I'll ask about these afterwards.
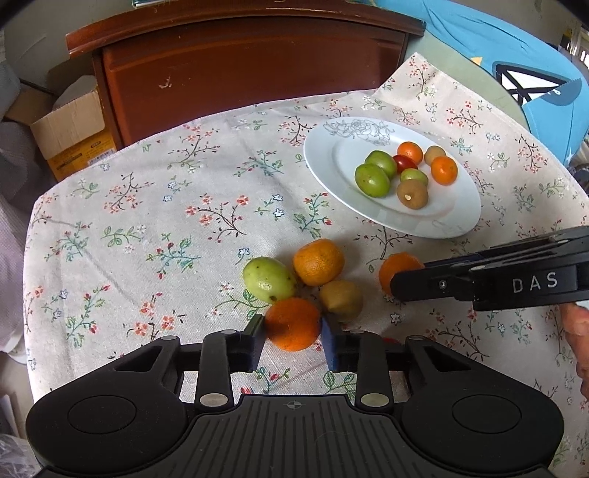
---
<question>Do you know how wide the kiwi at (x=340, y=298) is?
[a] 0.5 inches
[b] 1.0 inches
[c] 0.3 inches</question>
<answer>[b]</answer>
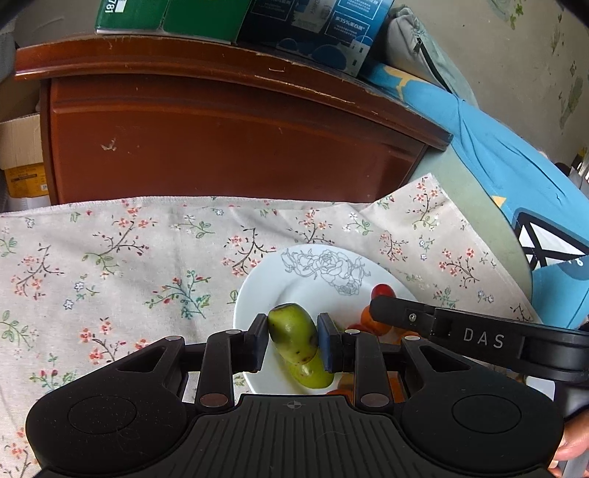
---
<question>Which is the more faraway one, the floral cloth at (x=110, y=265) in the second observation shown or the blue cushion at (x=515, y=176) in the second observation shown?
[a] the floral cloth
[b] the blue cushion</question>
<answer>[b]</answer>
